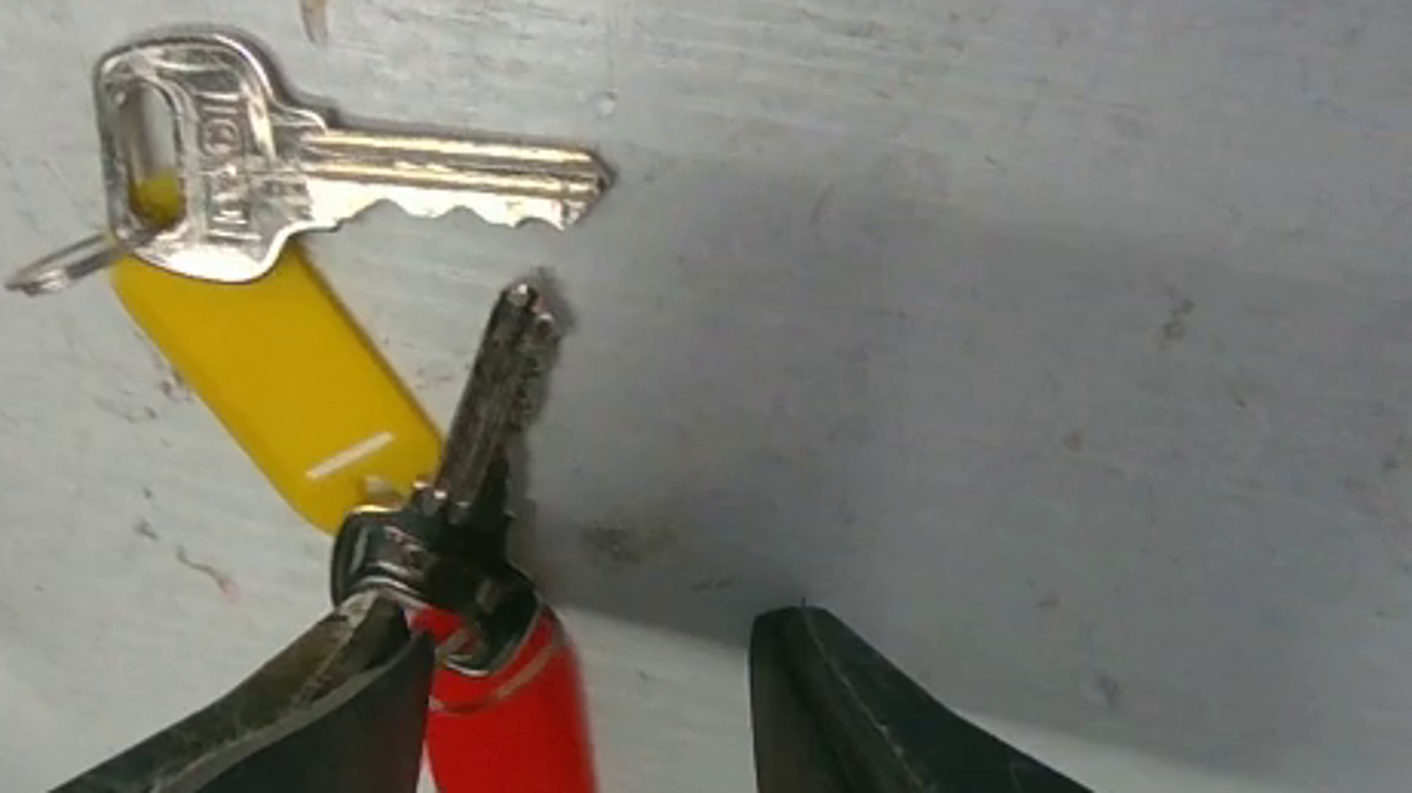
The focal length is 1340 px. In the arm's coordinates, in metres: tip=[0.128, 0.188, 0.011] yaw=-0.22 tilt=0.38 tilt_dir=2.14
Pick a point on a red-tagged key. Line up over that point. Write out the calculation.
Red-tagged key: pixel (509, 757)
Spot straight below the gripper: (598, 573)
Gap right in the picture ~ -0.010 m
Gap up in the picture ~ -0.028 m
Picture right, in the arm's axes = (cos(yaw), sin(yaw)) = (cos(-0.22), sin(-0.22)) = (0.976, -0.218)
Picture up, in the arm's axes = (-sin(yaw), cos(yaw)) = (0.218, 0.976)
Move = gap right * picture right + gap up * picture up = -0.010 * (0.976, -0.218) + (-0.028) * (0.218, 0.976) = (-0.016, -0.025) m
New position = tip + move = (0.128, 0.188) + (-0.016, -0.025) = (0.112, 0.163) m
Distance to move = sqrt((-0.016)**2 + (-0.025)**2) = 0.030 m
Lined up already (within 0.02 m)? 0.030 >= 0.02, so no
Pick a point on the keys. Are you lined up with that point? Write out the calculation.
Keys: pixel (271, 375)
Spot straight below the gripper: (598, 573)
Gap right in the picture ~ -0.038 m
Gap up in the picture ~ 0.021 m
Picture right, in the arm's axes = (cos(yaw), sin(yaw)) = (cos(-0.22), sin(-0.22)) = (0.976, -0.218)
Picture up, in the arm's axes = (-sin(yaw), cos(yaw)) = (0.218, 0.976)
Move = gap right * picture right + gap up * picture up = -0.038 * (0.976, -0.218) + 0.021 * (0.218, 0.976) = (-0.033, 0.029) m
New position = tip + move = (0.128, 0.188) + (-0.033, 0.029) = (0.095, 0.217) m
Distance to move = sqrt((-0.033)**2 + 0.029**2) = 0.044 m
Lined up (within 0.02 m)? 0.044 >= 0.02, so no
